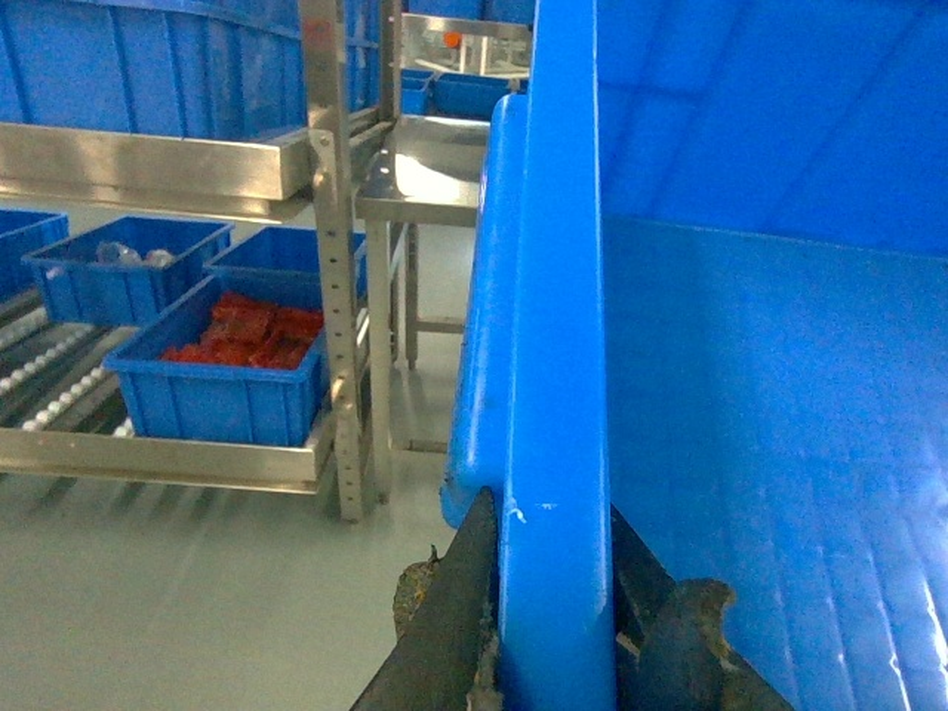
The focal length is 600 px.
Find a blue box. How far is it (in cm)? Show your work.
Position in the image: (83, 289)
Opposite edges: (46, 304), (230, 234)
Size in the image = sqrt((230 - 46)^2 + (304 - 234)^2) = 197 px
Physical size ≈ 48.9 cm
Depth = focal length * physical size / size in the image = 600 * 48.9 / 197 = 148.9 cm
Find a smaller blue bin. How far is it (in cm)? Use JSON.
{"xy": [27, 233], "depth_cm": 164.0}
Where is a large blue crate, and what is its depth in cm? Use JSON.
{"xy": [163, 67], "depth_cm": 71.9}
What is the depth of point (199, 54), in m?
0.725
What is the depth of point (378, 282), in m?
1.116
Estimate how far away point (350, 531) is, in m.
1.368
